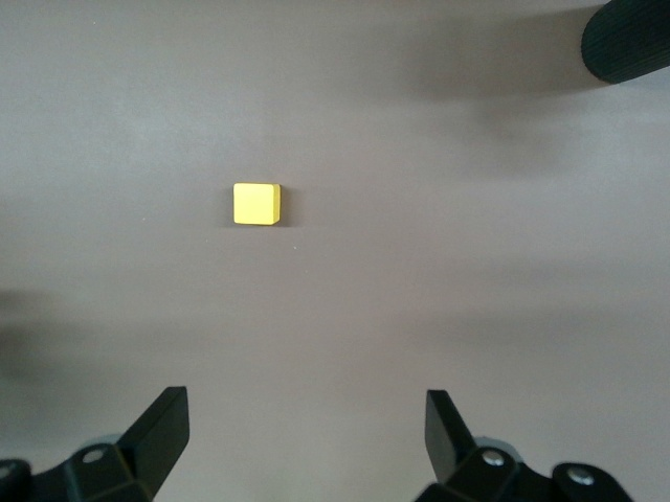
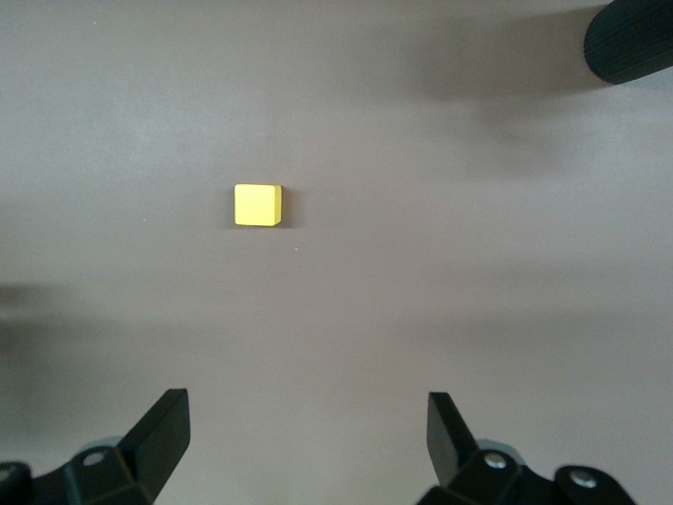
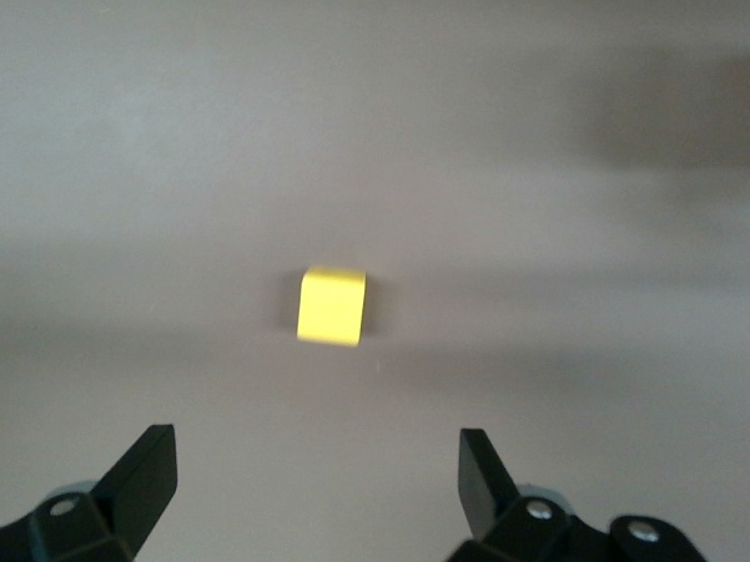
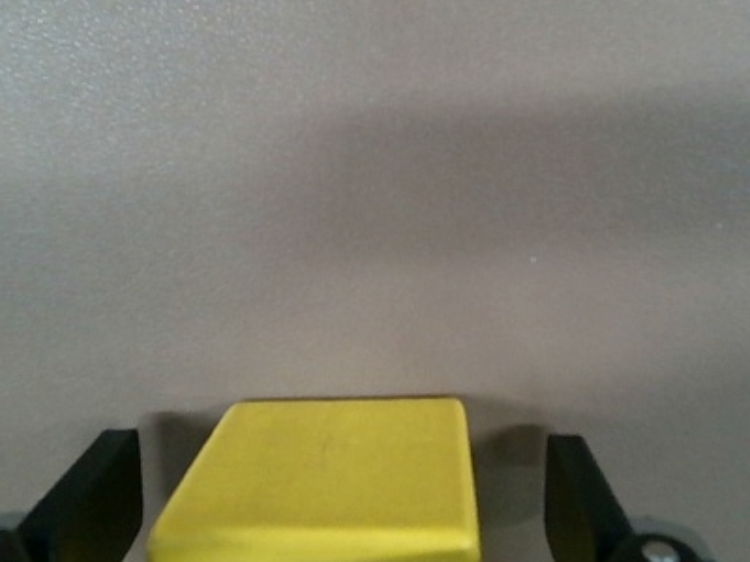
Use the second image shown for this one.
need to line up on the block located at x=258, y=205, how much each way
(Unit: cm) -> left by 8.5 cm / up by 8.0 cm
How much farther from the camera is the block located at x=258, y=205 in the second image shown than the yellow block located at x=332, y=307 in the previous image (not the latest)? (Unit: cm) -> 11.4 cm
